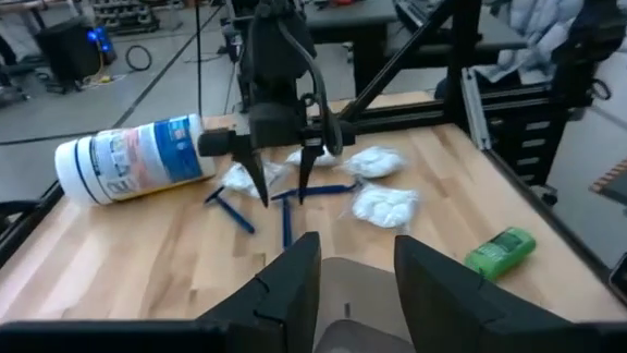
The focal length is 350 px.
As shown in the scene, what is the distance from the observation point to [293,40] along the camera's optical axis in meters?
0.338

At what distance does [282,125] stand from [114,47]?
5.291 m

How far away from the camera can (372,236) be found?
453 mm

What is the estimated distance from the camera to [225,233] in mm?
488

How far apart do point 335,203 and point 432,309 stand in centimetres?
44.2

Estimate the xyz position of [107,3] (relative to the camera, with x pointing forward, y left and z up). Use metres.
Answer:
(4.803, 2.739, 2.293)

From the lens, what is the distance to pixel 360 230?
18.32 inches

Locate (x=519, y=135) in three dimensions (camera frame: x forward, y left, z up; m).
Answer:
(0.696, -0.417, 0.082)

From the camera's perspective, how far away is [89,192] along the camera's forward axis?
0.526m

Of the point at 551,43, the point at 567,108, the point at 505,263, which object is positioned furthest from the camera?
the point at 551,43

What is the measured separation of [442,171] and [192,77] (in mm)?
3637

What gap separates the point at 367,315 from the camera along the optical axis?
344mm

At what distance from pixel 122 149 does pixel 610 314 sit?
629 mm

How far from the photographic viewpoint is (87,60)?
3827 millimetres

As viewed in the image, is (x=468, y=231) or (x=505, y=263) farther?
(x=468, y=231)

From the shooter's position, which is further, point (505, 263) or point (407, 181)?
point (407, 181)

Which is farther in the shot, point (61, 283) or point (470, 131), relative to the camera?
point (470, 131)

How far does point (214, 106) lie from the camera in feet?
10.086

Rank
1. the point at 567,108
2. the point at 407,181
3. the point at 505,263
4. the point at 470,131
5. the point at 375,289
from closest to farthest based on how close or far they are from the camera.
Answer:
the point at 375,289 < the point at 505,263 < the point at 407,181 < the point at 470,131 < the point at 567,108

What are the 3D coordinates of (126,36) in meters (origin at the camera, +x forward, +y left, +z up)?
(5.055, 2.616, 1.962)

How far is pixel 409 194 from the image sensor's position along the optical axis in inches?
18.99

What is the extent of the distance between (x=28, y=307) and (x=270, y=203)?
31.5 cm

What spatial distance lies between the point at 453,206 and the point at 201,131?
1.295 feet
